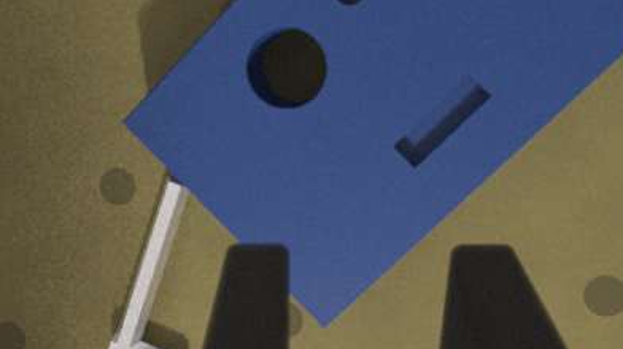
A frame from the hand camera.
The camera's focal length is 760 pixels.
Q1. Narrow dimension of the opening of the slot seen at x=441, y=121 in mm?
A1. 7

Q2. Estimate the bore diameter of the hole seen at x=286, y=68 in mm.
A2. 18

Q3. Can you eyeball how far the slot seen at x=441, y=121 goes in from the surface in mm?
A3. 3

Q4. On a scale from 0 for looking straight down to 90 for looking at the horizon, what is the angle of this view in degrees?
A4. 13

